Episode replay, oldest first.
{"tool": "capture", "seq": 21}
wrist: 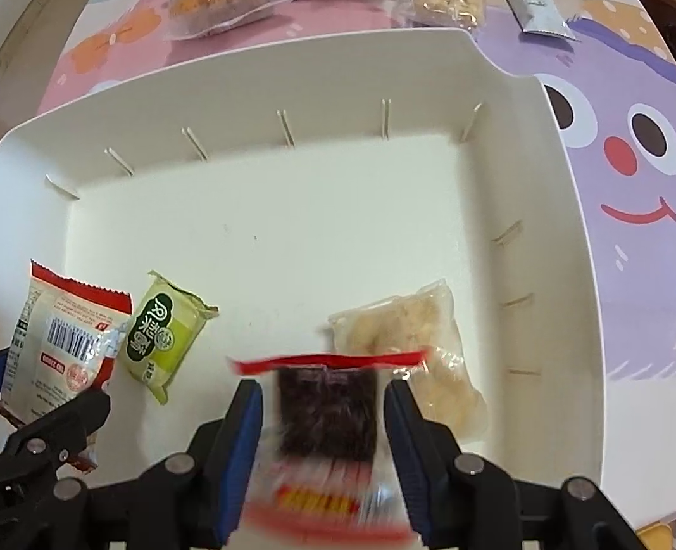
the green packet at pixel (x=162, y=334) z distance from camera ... 8 in
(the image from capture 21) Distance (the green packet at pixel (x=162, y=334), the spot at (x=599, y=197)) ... 12 in
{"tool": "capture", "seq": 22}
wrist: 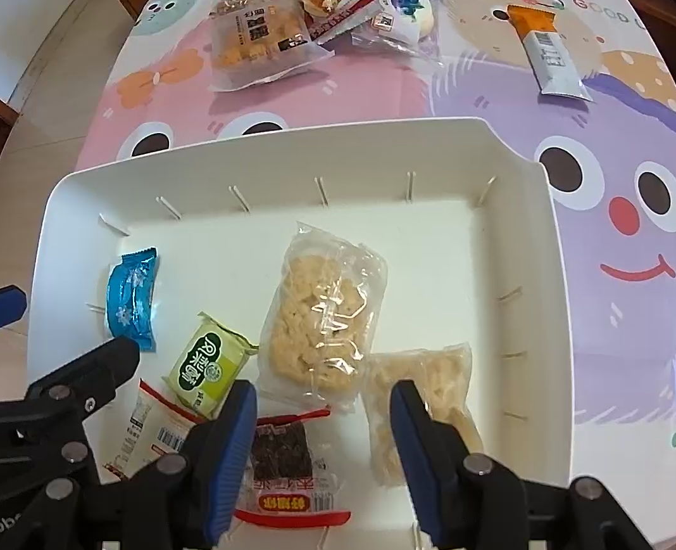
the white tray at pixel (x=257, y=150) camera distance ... 8 in
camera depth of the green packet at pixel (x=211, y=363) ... 10 in
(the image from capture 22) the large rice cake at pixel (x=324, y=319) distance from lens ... 9 in
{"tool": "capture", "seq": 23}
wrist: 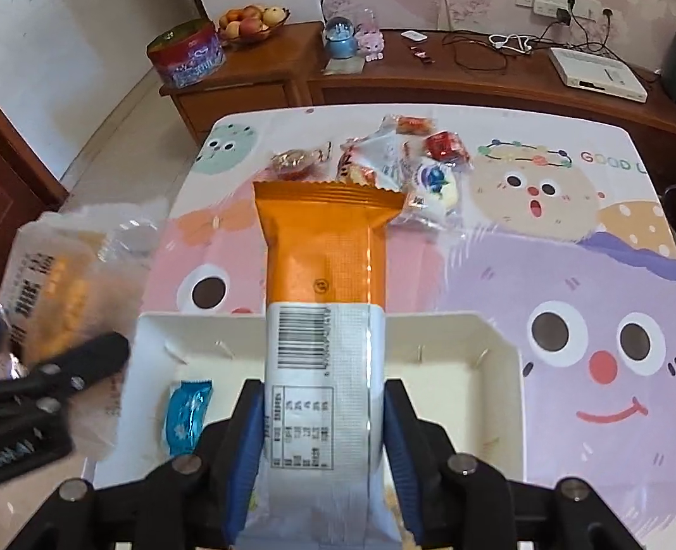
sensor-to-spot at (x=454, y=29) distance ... 49 in
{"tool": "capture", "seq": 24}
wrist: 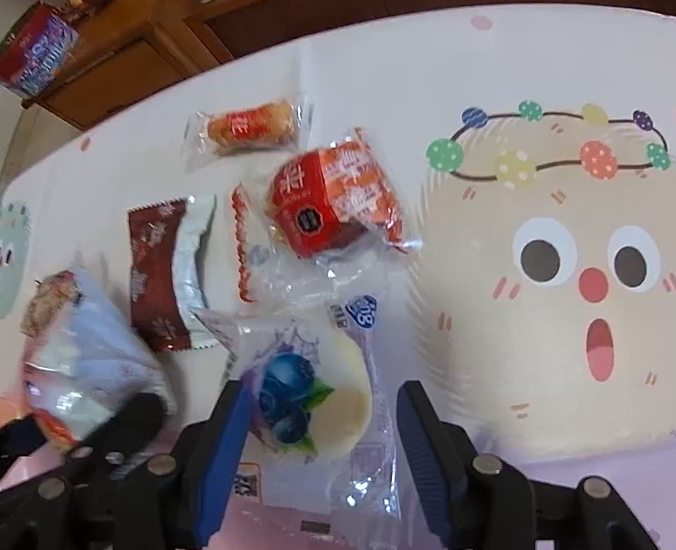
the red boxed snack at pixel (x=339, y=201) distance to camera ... 6 in
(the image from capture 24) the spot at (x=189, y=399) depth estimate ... 7 in
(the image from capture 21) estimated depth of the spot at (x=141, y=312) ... 8 in
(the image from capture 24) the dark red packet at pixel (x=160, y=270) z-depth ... 7 in
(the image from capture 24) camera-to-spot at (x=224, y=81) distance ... 9 in
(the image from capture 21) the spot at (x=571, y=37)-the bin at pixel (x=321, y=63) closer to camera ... the bin at pixel (x=321, y=63)
